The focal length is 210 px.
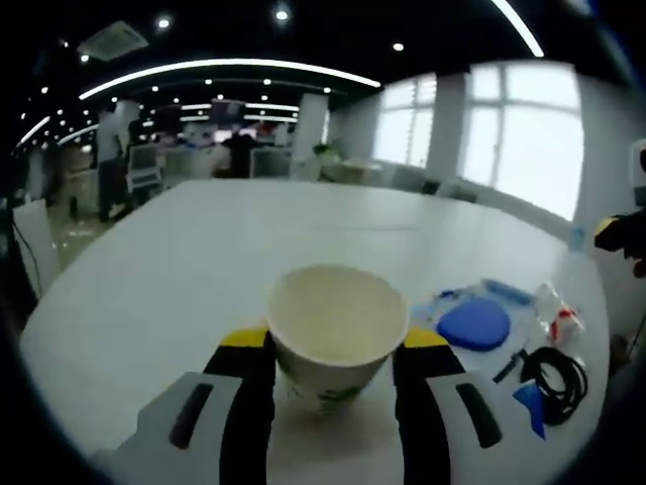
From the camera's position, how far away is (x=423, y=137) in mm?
3033

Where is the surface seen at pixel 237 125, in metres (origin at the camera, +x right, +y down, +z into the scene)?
(-1.404, -1.664, 2.674)

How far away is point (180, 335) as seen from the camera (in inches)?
5.25

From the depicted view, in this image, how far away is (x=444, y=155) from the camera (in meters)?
2.658

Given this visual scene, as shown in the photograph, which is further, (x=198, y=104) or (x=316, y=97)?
(x=316, y=97)

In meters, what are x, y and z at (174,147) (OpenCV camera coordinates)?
(-2.321, -1.329, 2.318)

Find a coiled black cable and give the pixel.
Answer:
[557, 376]

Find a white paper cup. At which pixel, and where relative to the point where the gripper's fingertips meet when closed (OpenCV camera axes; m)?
[336, 325], offset (0.005, -0.004, -0.018)

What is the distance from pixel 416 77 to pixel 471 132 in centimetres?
170.8

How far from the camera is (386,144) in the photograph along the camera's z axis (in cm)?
394.3

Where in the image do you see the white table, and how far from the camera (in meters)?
(202,253), 0.265 meters

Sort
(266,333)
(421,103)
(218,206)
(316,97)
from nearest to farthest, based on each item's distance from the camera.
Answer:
(266,333) → (218,206) → (421,103) → (316,97)

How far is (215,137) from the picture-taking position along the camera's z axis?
251.9 centimetres

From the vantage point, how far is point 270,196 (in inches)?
24.54

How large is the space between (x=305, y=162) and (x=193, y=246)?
2816 millimetres

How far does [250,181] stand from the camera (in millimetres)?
863

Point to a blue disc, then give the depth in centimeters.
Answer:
(474,323), 17.7 centimeters

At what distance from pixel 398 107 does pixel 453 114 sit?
55.95 inches

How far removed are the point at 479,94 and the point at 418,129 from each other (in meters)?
1.347

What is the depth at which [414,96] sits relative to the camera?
3.036 meters

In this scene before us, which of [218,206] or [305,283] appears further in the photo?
[218,206]
